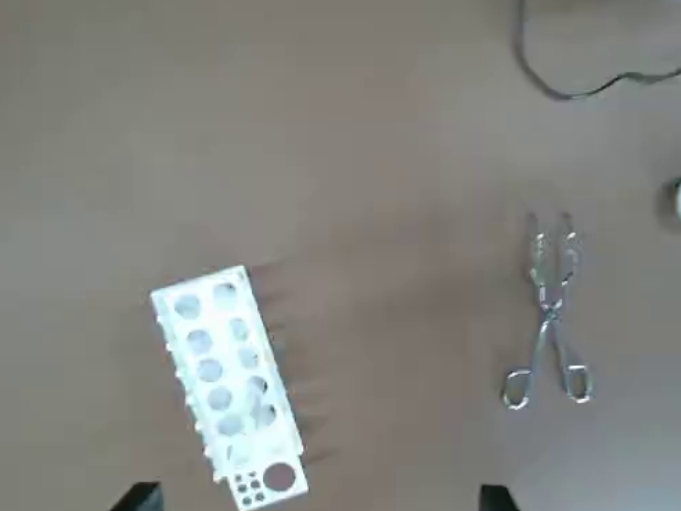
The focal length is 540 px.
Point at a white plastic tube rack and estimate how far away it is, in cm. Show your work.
Position in the image: (230, 387)
Endpoints: (195, 277), (272, 503)
Size in pixels = sqrt((272 - 195)**2 + (503 - 277)**2) = 239 px
Actual size ~ 22.8 cm
Distance from the camera = focal length * actual size / size in pixels = 540 * 22.8 / 239 = 51.5 cm
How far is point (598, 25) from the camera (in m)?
0.58
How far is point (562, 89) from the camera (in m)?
0.59
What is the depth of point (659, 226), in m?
0.63
